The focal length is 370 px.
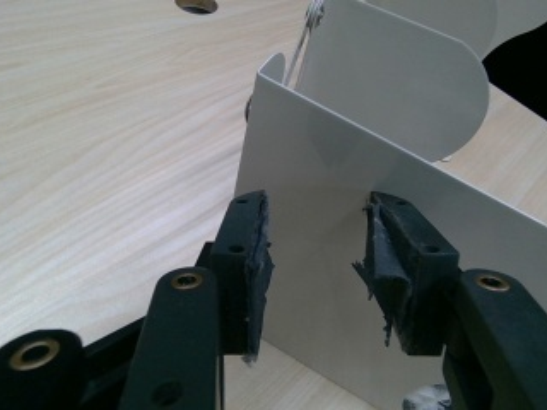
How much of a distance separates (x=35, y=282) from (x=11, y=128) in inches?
5.18

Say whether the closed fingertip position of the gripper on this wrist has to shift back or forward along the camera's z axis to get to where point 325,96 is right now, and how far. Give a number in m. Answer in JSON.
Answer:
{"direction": "forward", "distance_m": 0.101}

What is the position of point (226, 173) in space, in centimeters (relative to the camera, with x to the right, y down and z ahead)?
(-3.7, -2.5, 29.9)

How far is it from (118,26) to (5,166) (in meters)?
0.198

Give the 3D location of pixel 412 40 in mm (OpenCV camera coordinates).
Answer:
(69, -82, 181)

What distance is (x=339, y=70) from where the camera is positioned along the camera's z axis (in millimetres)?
203

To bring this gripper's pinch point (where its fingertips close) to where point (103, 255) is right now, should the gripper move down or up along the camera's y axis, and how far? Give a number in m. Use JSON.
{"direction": "down", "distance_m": 0.025}

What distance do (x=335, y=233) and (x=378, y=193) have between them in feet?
0.126

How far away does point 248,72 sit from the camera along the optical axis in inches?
14.95

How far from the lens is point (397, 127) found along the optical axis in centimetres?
21.0

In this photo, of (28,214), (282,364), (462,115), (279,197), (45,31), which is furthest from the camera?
(45,31)

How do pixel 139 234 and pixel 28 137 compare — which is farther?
pixel 28 137

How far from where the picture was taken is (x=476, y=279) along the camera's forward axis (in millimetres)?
70

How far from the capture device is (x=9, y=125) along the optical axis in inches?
11.20

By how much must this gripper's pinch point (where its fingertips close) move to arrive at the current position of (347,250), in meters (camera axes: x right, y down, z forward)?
(0.017, 0.011, 0.037)

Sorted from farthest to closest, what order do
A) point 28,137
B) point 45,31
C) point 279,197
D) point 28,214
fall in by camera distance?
point 45,31
point 28,137
point 28,214
point 279,197

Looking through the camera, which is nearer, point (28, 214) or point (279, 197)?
point (279, 197)

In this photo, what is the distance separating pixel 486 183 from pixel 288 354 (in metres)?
0.263

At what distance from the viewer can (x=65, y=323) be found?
21.3 centimetres

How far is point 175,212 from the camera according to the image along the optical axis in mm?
268

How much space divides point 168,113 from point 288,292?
0.684ft

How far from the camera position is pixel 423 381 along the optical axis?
7.27 inches

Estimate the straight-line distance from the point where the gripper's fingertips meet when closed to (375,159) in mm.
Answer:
27

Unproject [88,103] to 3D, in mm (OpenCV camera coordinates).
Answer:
(-154, -85, 313)

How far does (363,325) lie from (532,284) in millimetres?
91

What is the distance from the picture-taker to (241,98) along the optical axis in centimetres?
35.6

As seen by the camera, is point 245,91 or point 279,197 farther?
point 245,91
